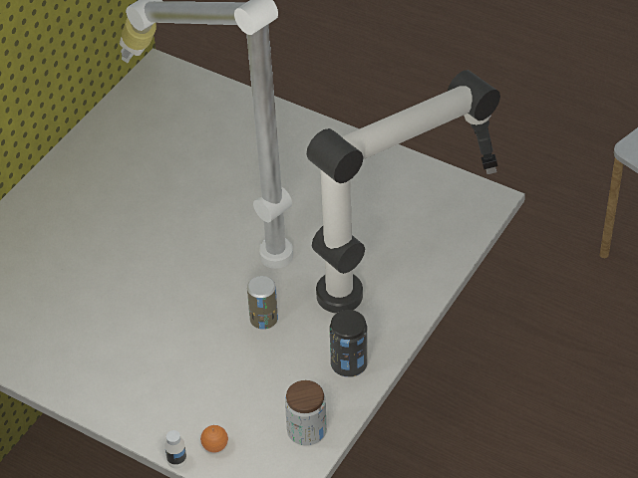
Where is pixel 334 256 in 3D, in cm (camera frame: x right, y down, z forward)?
(3.5, 3.9, 357.9)

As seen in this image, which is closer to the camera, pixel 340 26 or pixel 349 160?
pixel 349 160

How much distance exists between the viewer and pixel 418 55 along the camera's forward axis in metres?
5.62

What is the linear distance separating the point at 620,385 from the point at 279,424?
147.0 centimetres

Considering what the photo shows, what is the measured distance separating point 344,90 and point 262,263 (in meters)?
1.79

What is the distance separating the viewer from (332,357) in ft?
11.70

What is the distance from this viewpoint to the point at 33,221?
3944 millimetres

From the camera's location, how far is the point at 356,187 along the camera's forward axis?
399.4cm

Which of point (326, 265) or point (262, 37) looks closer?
point (262, 37)

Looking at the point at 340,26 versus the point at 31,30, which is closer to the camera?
the point at 31,30

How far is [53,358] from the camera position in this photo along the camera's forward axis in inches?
143.65

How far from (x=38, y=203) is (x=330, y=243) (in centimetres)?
84.5

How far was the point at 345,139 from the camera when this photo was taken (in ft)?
11.16

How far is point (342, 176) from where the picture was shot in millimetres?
3385

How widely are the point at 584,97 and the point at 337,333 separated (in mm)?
2258

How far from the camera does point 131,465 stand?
447.3cm

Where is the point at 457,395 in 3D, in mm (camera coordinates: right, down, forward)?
(401, 456, 4607)
